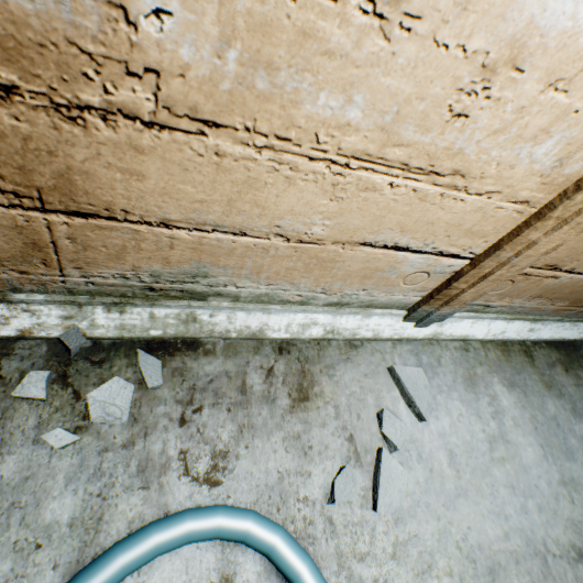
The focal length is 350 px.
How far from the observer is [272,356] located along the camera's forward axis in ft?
5.20

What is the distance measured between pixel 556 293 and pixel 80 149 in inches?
85.7

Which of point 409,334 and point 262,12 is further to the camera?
point 409,334

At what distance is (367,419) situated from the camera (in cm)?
159

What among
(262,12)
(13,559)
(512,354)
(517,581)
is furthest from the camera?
(512,354)

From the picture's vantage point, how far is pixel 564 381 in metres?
2.16

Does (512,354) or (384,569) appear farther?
(512,354)

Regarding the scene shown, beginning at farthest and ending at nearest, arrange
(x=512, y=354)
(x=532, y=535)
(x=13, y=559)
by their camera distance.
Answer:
(x=512, y=354), (x=532, y=535), (x=13, y=559)

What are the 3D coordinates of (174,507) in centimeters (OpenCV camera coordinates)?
(-38, 71, 121)

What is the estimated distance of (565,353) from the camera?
230 cm

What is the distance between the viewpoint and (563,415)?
2.02 meters

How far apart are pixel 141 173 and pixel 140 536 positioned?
1.02 meters

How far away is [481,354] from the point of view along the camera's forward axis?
6.66ft

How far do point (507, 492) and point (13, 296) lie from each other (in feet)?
7.13

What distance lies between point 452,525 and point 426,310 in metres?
0.90

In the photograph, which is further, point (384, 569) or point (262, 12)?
point (384, 569)

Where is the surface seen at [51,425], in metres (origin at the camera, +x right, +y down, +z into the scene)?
(-0.79, 0.43, 1.21)

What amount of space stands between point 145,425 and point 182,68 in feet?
3.76

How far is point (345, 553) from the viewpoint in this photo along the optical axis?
51.6 inches

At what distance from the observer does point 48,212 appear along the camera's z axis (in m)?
0.90

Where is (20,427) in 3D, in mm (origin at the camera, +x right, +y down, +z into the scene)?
(-862, 429, 1176)

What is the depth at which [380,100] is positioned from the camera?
0.73 metres

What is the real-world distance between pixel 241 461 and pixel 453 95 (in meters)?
1.33
